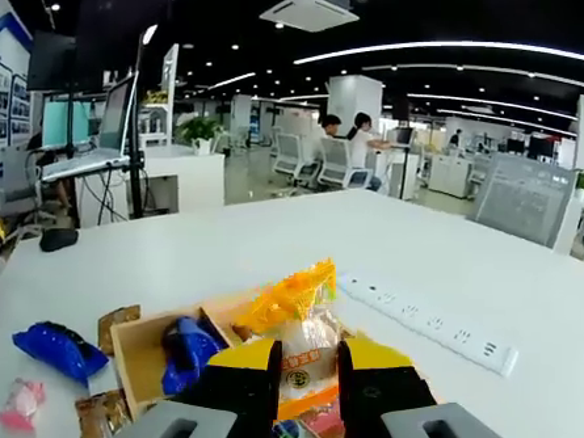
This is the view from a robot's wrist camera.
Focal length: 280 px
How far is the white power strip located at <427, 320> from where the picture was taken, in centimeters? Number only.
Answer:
31.4
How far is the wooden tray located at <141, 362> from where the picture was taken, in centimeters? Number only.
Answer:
21.8
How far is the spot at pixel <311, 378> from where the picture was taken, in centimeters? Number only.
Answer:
10.2
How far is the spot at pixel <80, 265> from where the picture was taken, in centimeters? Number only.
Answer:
38.1
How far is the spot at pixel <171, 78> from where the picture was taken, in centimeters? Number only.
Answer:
289.5
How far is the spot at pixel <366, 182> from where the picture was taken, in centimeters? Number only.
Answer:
298.8
